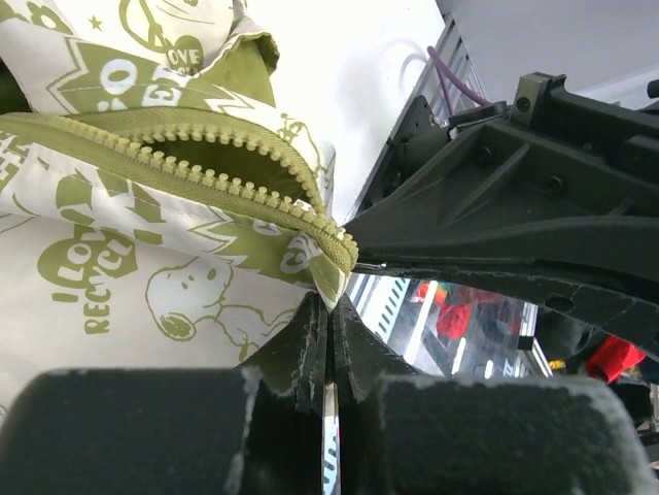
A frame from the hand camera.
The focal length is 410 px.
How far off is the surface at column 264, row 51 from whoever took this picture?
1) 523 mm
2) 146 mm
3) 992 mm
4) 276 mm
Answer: 4
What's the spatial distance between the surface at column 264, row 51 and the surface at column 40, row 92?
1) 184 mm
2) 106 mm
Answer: 1
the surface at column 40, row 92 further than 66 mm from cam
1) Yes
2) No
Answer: 1
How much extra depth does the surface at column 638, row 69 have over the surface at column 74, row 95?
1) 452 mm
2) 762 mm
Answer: 1
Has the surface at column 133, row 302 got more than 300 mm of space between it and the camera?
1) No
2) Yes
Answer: 1
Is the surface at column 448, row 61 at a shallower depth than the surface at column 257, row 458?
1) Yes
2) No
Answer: 2
